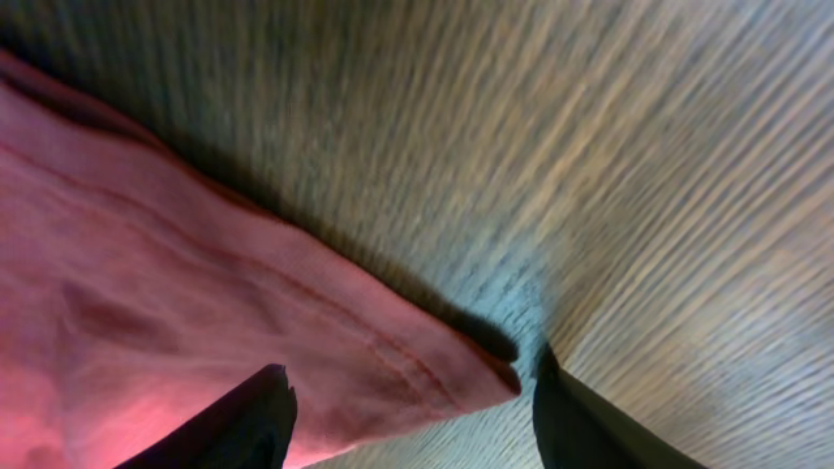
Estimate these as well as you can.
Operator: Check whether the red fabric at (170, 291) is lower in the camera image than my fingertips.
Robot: No.
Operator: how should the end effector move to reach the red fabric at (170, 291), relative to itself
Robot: Shift 0.053 m left, 0.022 m up and 0.006 m forward.
